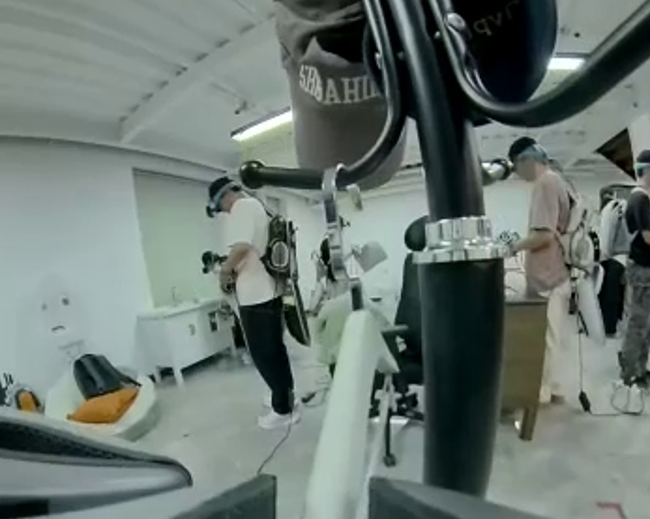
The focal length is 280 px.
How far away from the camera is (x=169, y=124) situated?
3120 mm

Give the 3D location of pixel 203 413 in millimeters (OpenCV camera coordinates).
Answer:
(-1005, 1201, 1941)

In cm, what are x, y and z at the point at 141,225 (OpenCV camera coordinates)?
(-214.9, -49.1, 309.0)

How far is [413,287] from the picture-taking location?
61.68 inches

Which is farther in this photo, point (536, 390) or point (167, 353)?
point (167, 353)

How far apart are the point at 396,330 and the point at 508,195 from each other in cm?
425.7

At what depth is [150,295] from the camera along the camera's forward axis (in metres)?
2.987

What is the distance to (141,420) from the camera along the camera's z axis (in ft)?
5.322

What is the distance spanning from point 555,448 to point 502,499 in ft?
1.661

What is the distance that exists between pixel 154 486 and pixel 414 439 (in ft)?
5.490

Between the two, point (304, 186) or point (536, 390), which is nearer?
point (304, 186)

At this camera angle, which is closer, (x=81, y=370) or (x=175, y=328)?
(x=81, y=370)

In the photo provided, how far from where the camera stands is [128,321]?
2.644m

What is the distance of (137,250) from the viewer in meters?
2.960

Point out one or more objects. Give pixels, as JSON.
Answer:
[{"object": "hanger", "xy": [345, 403]}]

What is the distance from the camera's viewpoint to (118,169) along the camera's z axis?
2.935 m

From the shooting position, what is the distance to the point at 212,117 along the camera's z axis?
10.637ft

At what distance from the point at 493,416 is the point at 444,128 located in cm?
17.0
